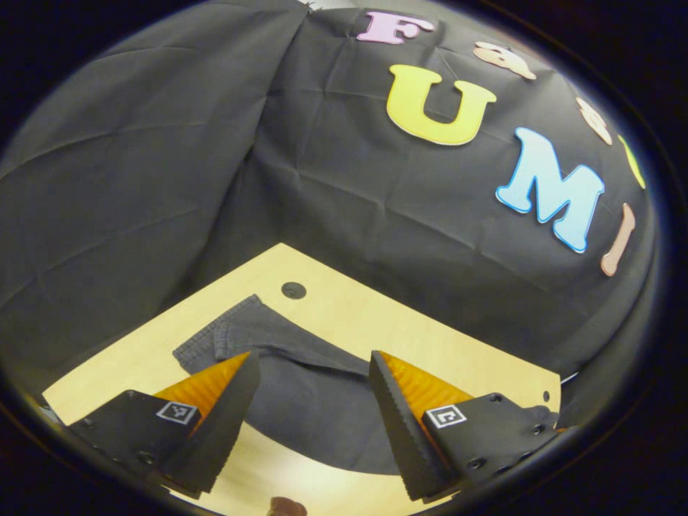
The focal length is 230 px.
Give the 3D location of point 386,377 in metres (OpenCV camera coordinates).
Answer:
(0.025, 0.071, 0.105)

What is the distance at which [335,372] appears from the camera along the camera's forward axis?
34.8 cm

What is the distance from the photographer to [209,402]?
68mm

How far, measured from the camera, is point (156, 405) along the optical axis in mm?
47

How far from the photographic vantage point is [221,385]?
85 mm

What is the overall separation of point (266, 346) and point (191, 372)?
14.2 cm

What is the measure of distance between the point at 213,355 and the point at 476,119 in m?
0.789

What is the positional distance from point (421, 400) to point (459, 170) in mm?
549

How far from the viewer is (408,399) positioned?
8.2 cm

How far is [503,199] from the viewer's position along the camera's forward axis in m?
0.435

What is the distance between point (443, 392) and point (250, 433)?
30.2 centimetres

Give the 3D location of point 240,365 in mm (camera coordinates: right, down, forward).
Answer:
(-59, 72, 111)

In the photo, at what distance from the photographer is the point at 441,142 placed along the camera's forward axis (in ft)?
1.499

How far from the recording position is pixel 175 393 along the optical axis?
0.066 meters

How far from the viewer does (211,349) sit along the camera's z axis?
1.008 ft

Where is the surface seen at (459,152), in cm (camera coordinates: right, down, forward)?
(28.7, -28.4, 44.6)
